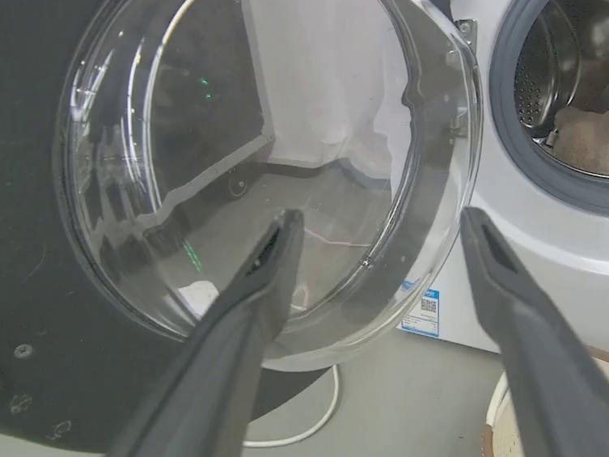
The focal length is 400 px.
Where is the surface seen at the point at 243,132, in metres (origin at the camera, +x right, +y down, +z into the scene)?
(-0.037, -0.060, 0.254)

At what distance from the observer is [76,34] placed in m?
0.202

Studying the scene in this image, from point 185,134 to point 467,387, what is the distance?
2.000ft

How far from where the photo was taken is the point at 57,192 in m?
0.220

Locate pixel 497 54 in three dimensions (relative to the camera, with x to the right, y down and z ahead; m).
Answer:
(0.222, -0.203, 0.413)

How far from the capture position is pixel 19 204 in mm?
213

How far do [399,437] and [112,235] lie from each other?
538 mm

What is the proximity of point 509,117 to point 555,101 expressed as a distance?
39.8cm

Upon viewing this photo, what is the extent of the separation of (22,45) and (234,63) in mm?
95

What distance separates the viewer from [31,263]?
22.4cm

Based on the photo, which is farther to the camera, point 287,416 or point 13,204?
point 287,416

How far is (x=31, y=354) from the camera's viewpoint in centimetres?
23.7

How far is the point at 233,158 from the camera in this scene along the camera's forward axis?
25.3 cm

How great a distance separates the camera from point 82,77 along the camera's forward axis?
20.8cm

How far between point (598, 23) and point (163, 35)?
0.778 metres

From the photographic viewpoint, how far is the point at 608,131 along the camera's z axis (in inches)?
21.12

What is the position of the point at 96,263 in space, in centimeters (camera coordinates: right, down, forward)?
(-11.1, 1.8, 24.1)

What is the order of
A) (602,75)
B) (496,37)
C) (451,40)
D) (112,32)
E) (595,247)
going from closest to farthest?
1. (112,32)
2. (451,40)
3. (496,37)
4. (595,247)
5. (602,75)

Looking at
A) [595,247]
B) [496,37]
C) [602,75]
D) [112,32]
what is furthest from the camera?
[602,75]

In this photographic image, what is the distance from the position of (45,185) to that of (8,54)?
6.1cm

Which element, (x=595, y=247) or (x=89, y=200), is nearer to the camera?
(x=89, y=200)

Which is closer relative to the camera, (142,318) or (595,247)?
(142,318)

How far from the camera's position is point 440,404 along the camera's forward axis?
0.625 metres
